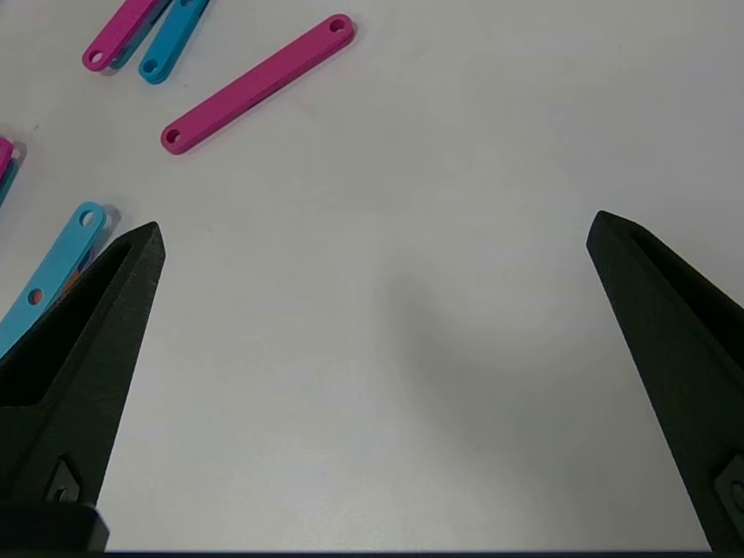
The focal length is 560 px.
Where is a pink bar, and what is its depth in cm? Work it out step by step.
Location: (319, 43)
Endpoints: (164, 147), (352, 21)
Size in the image = √((352 − 164)² + (147 − 21)²) = 226 px
Real size ≈ 12.8 cm
Distance = focal length × real size ÷ size in the image = 560 × 12.8 ÷ 226 = 31.7 cm
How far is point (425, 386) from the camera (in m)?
0.246
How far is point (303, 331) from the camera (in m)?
0.268
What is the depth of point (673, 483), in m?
0.212
